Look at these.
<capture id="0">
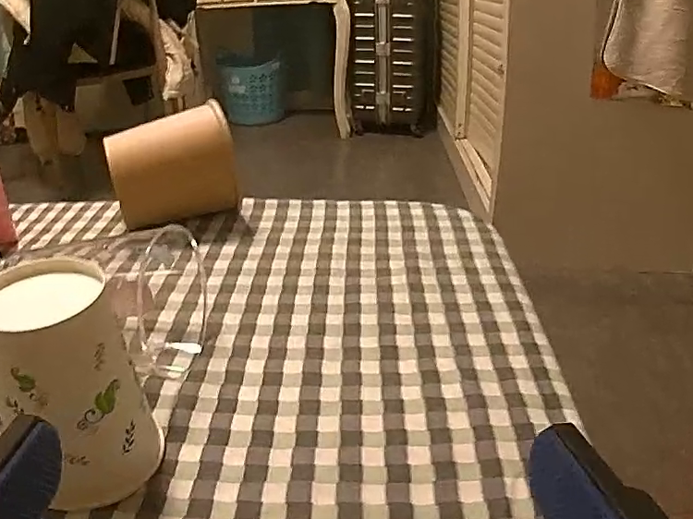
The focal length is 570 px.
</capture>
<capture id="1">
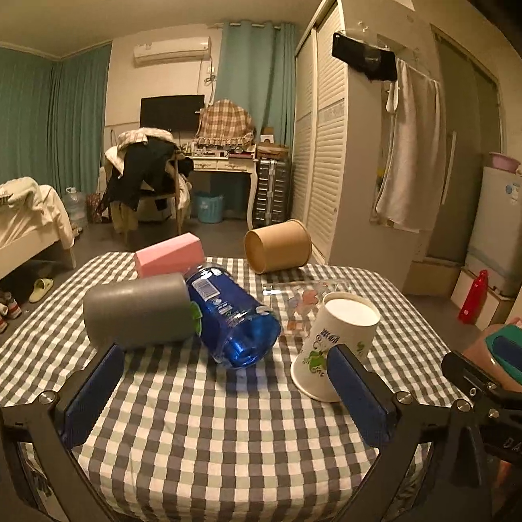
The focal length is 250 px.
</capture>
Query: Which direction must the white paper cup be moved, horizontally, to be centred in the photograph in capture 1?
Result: left
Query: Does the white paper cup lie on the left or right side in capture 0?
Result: left
